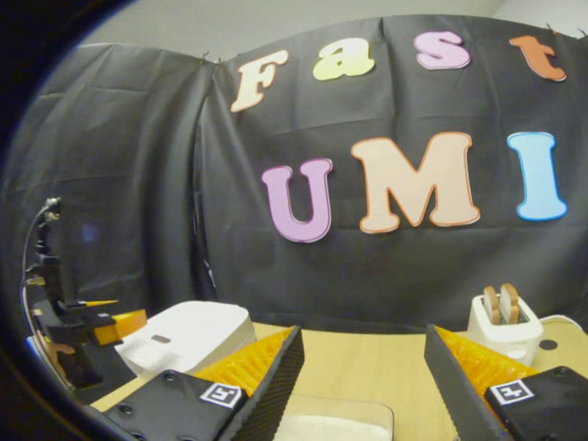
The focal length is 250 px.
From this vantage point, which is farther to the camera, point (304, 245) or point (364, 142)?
point (304, 245)

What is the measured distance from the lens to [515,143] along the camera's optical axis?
0.494 meters

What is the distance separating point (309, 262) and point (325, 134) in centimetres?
50.0

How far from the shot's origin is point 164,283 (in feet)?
3.262

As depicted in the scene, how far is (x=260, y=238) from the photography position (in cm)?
93.0

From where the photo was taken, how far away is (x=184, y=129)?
105.7 cm

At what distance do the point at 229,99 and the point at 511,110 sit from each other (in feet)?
3.593

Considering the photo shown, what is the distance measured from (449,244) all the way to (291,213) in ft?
1.729

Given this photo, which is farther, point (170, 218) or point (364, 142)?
point (170, 218)

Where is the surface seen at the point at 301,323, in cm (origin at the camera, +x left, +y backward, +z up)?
(-0.8, -89.5, -44.7)

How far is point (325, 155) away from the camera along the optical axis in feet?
2.585

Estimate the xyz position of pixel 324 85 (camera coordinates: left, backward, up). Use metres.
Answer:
(-0.071, -0.765, 0.539)

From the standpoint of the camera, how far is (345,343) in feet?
1.980

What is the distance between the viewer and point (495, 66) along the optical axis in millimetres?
501

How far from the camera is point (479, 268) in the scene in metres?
0.572

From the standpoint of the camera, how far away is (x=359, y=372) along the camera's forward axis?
0.464 m

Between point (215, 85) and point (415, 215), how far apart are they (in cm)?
110.9

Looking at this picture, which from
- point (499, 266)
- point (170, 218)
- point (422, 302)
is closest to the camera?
point (499, 266)

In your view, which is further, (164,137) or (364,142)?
(164,137)

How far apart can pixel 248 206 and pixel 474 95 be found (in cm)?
92.0

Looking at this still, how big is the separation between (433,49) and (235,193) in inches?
38.95

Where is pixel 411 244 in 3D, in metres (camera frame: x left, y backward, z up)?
(-0.351, -0.691, -0.082)

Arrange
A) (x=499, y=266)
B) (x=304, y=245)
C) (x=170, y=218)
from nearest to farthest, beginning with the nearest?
1. (x=499, y=266)
2. (x=304, y=245)
3. (x=170, y=218)
